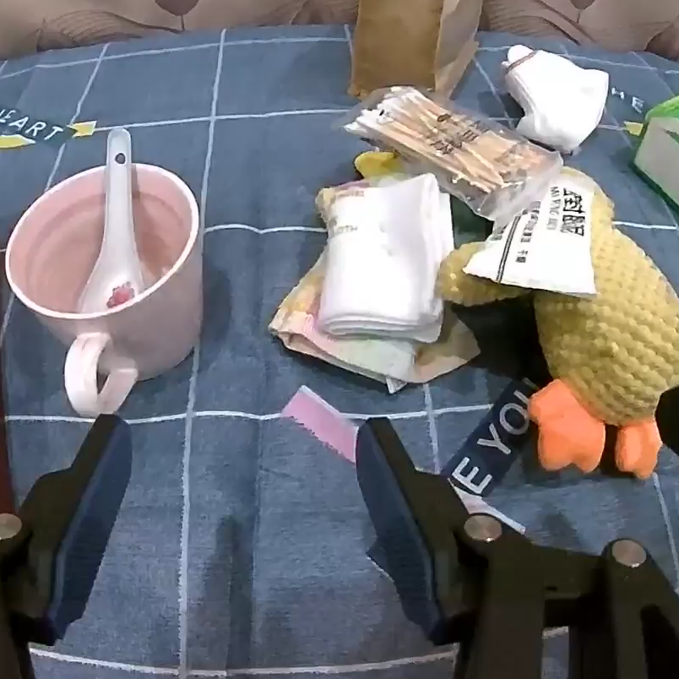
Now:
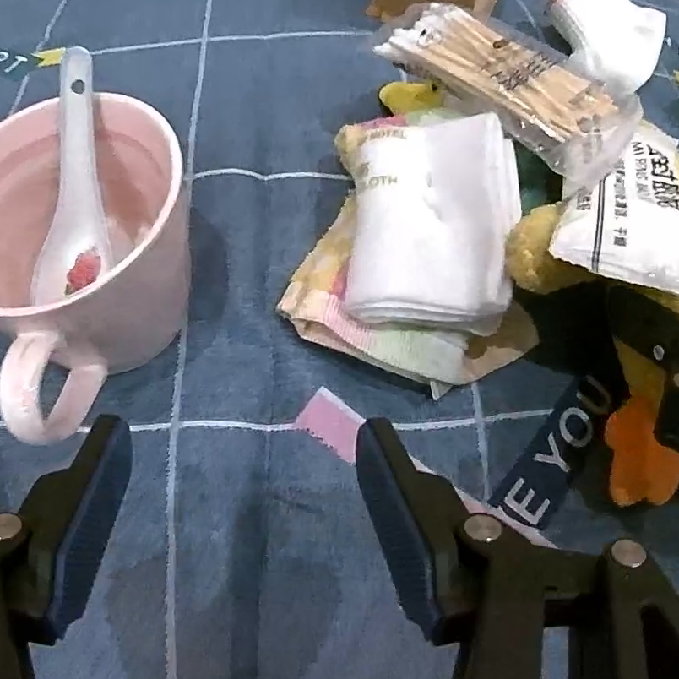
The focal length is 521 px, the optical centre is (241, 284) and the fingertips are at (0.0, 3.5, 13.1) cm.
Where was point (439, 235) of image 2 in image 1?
[388, 267]
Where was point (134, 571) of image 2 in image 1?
[155, 526]
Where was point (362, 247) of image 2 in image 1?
[331, 278]
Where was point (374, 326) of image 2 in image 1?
[341, 337]
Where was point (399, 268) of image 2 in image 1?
[359, 292]
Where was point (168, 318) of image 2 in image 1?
[185, 338]
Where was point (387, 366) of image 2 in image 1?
[352, 368]
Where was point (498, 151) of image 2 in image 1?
[434, 202]
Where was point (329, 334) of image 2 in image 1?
[307, 344]
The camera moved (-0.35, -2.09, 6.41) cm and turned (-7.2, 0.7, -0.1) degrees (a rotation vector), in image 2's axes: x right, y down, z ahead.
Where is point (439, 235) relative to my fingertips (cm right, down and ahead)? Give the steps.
Same point in image 1: (388, 267)
Lens distortion: too large to triangulate
Estimated depth ≈ 17.7 cm
Right of the camera ≈ 7.1 cm
Down from the camera ≈ -1.8 cm
Offset = (right, down, depth) - fingertips = (7.1, -1.8, 17.7) - (0.0, 3.5, 13.1) = (7.1, -5.3, 4.6) cm
Would the fingertips close on that exact spot? no
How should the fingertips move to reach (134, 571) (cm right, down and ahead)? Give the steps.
Same point in image 1: (155, 526)
Lens distortion: too large to triangulate
Estimated depth ≈ 16.6 cm
Right of the camera ≈ -3.9 cm
Down from the camera ≈ 10.4 cm
Offset = (right, down, depth) - fingertips = (-3.9, 10.4, 16.6) - (0.0, 3.5, 13.1) = (-3.9, 6.9, 3.5) cm
Would the fingertips close on that exact spot? no
